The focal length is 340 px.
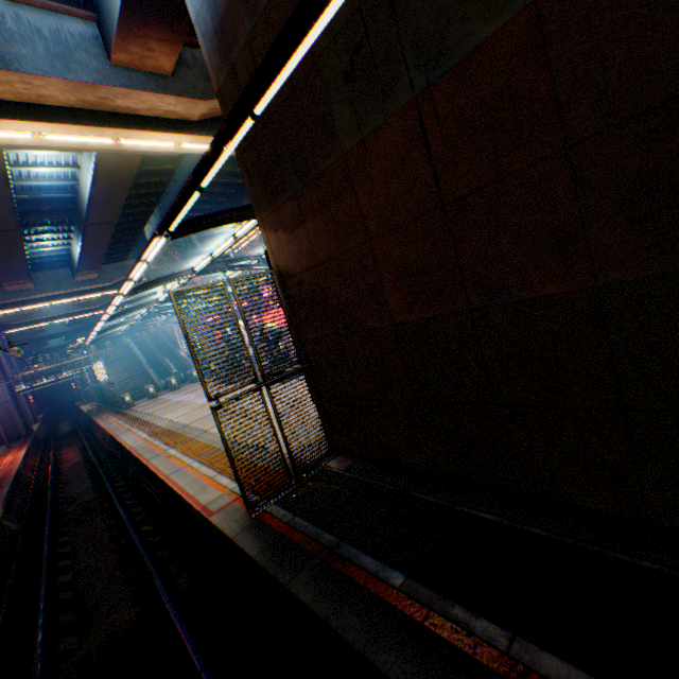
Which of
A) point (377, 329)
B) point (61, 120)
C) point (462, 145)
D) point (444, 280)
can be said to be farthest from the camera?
point (61, 120)

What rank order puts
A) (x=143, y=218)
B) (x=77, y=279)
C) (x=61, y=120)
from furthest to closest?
(x=77, y=279) → (x=143, y=218) → (x=61, y=120)

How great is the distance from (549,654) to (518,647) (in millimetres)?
262

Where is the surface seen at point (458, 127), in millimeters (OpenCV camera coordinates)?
(1520, -2696, 4324)

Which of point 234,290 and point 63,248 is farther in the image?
point 63,248

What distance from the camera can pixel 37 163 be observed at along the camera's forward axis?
18266 mm

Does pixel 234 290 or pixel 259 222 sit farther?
pixel 259 222

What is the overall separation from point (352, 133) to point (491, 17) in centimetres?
229

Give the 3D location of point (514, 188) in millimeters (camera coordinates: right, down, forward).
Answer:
(2098, -1818, 4082)

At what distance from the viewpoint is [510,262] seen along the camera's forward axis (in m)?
4.36

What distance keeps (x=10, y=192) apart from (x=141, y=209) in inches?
422

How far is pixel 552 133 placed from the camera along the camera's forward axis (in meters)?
3.67

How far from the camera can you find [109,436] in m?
23.2

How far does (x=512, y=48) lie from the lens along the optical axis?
369 centimetres

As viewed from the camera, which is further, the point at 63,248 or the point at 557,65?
the point at 63,248

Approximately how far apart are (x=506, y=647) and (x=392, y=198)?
567 centimetres

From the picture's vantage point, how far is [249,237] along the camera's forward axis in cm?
4050

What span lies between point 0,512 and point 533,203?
756 inches

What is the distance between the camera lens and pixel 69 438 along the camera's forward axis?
31.8 m

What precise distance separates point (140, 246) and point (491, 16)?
46868 mm

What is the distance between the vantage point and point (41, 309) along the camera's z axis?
45.1 meters

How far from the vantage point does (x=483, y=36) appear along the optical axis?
385cm

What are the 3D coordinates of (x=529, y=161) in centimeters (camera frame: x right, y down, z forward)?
(218, -204, 389)
